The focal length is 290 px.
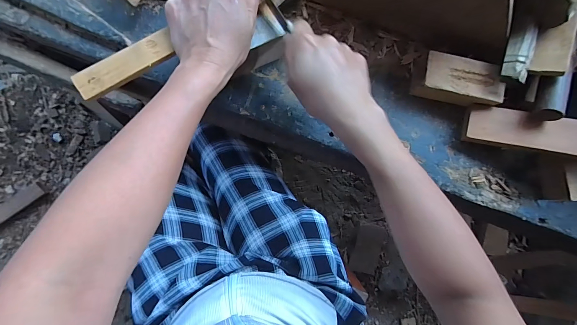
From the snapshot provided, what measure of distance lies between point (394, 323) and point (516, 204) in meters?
0.79

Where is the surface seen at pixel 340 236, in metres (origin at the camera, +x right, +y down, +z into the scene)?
(0.184, 0.264, 1.035)

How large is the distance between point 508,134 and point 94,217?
1.602 feet

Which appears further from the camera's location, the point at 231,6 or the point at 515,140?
the point at 515,140

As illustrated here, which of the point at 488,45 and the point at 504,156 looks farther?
the point at 504,156

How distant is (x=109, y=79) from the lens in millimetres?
307

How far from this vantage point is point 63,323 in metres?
0.16

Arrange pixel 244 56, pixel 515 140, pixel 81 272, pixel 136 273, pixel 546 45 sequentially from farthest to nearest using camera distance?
pixel 136 273
pixel 515 140
pixel 546 45
pixel 244 56
pixel 81 272

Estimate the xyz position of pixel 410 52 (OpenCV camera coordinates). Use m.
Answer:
(0.179, -0.163, 0.429)

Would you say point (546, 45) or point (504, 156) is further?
point (504, 156)

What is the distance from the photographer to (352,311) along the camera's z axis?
16.47 inches

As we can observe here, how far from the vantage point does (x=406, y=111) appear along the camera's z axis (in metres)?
0.43

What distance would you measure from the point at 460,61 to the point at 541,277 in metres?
1.12

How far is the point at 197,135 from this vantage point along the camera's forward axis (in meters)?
0.54

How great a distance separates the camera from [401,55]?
42.8cm

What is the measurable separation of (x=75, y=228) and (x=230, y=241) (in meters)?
0.34

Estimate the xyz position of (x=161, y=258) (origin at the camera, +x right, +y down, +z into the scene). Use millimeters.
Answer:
(-204, 154, 468)

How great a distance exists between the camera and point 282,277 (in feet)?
1.33

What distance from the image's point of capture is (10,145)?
943mm

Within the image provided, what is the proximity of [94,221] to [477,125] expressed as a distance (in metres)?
0.46

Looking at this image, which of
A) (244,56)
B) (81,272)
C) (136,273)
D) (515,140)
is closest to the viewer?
(81,272)

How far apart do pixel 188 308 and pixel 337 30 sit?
435mm

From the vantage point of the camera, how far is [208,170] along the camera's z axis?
1.710 ft
